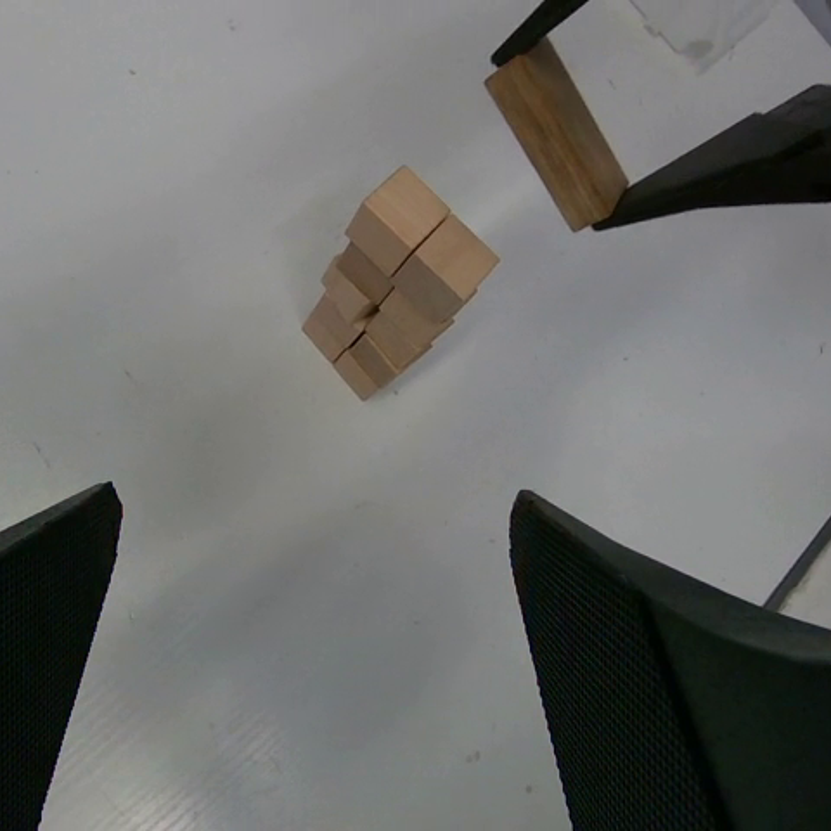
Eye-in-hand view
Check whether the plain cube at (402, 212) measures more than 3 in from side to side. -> No
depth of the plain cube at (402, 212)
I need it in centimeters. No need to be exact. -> 29 cm
